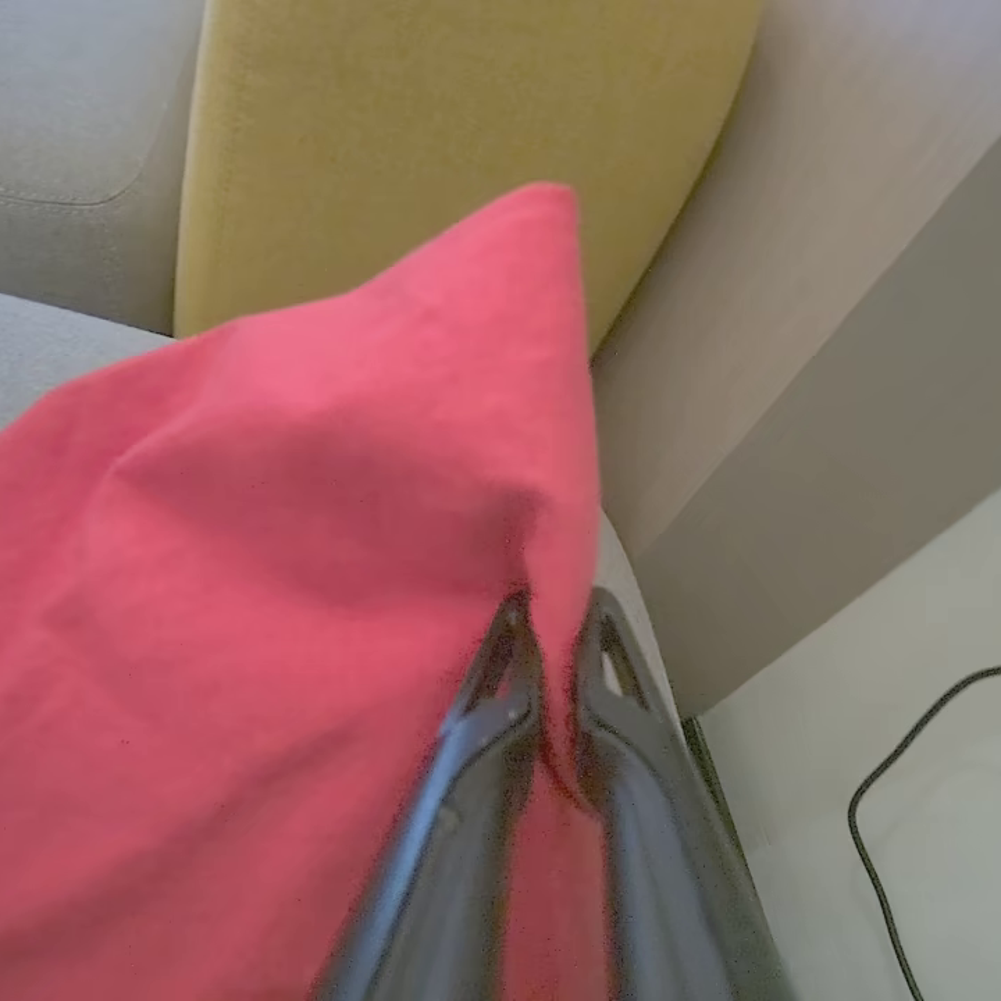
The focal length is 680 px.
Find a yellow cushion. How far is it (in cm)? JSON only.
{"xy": [438, 124], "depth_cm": 38.6}
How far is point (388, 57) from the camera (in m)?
0.359
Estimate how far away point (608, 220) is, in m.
0.448
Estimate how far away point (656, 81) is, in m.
0.390
